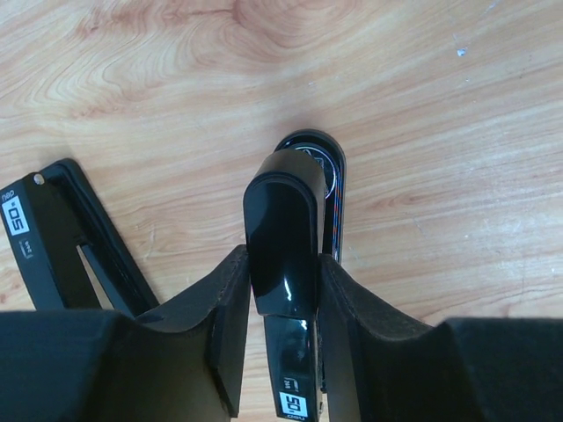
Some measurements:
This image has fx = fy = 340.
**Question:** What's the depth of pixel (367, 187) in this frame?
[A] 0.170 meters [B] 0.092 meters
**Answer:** A

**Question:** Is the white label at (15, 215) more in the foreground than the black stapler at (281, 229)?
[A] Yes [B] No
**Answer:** B

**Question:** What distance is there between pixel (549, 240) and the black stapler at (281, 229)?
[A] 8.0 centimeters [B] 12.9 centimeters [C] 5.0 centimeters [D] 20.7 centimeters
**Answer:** B

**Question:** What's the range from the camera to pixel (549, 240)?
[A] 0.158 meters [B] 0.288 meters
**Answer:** A

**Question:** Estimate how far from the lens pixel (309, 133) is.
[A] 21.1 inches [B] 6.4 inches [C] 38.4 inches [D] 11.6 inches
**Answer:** B

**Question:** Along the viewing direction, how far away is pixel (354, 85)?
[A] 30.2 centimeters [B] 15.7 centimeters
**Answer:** B

